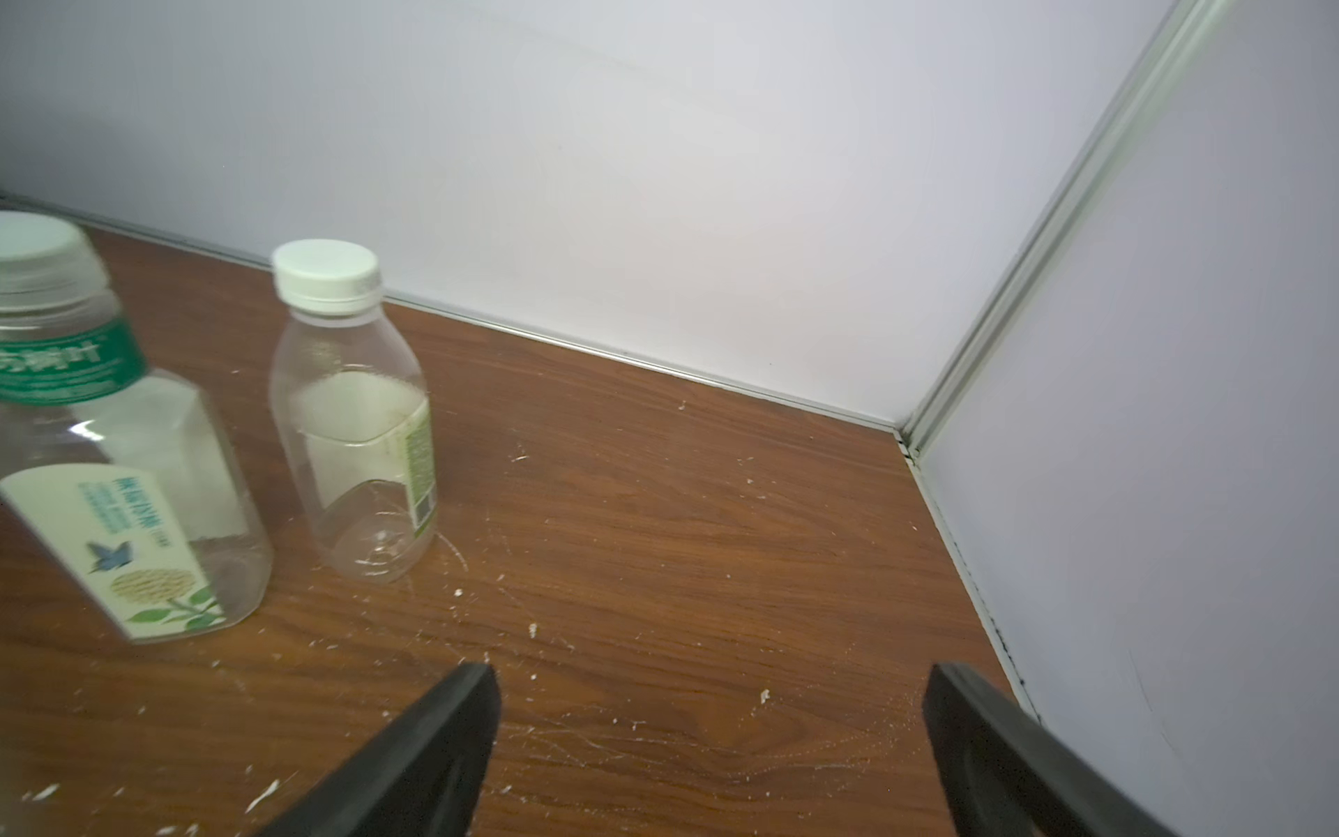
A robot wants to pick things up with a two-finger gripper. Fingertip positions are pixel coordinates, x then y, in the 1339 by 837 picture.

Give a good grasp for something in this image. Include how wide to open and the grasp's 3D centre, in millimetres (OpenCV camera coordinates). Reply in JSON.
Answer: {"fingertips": [[254, 324], [412, 324]], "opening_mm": 65, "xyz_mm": [-180, -46, 238]}

